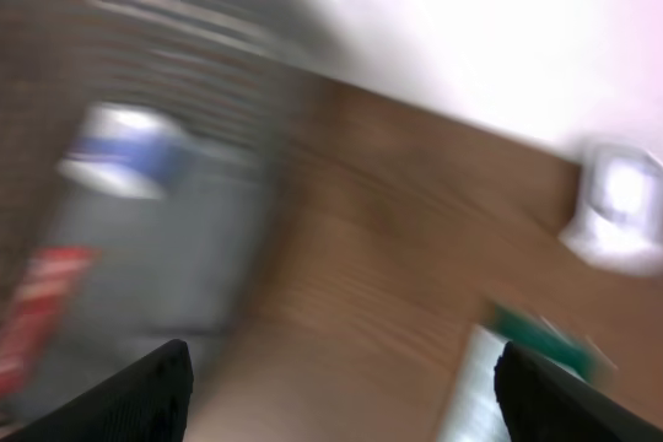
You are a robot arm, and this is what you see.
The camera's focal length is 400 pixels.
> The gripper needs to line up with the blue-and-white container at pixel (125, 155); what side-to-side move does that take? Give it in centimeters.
Left by 23.5 cm.
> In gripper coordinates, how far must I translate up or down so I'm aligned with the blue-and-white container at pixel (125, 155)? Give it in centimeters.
Down by 5.4 cm.
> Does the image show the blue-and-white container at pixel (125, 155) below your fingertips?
No.
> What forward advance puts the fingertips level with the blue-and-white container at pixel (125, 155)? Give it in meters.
0.349 m.
